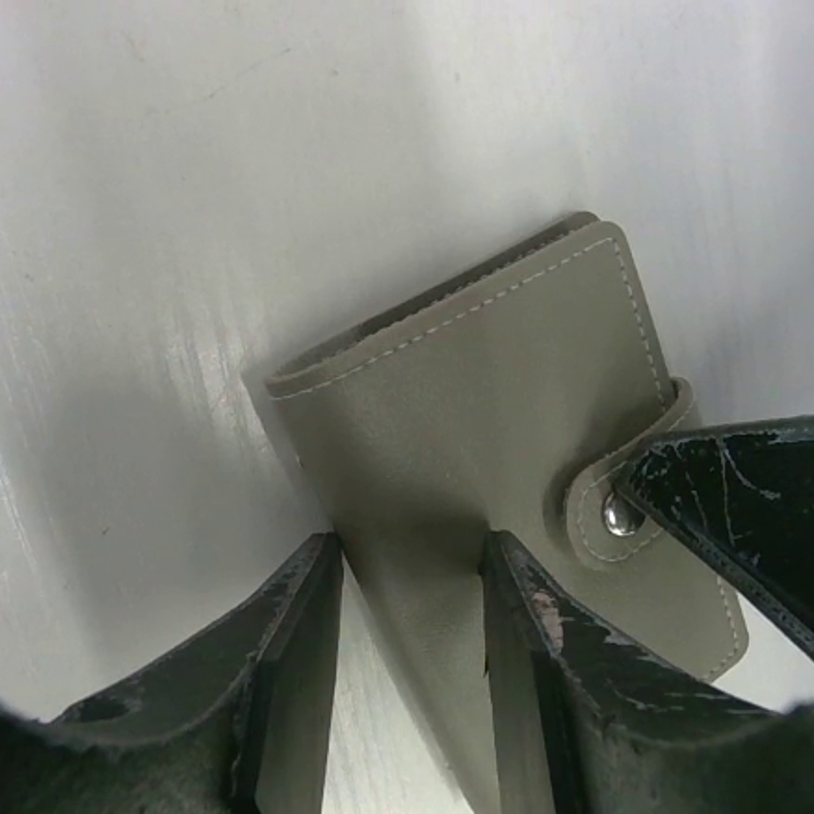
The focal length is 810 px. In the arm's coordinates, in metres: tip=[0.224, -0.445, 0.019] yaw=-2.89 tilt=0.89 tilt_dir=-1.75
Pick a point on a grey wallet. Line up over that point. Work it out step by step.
Grey wallet: pixel (465, 413)
Spot straight below the gripper: (411, 548)
Offset right in the image ~ 0.009 m
Offset up in the image ~ 0.026 m
Image right, in the arm's axes = (cos(yaw), sin(yaw)) = (cos(-2.89), sin(-2.89)) = (-0.969, -0.249)
Image up, in the arm's axes = (-sin(yaw), cos(yaw)) = (0.249, -0.969)
Move = offset right * image right + offset up * image up = 0.009 * (-0.969, -0.249) + 0.026 * (0.249, -0.969) = (-0.002, -0.027) m
Goal = tip + move = (0.224, -0.445) + (-0.002, -0.027) = (0.222, -0.472) m
Distance to move = sqrt((-0.002)**2 + (-0.027)**2) = 0.027 m
Lined up already (within 0.02 m)? 0.027 >= 0.02, so no
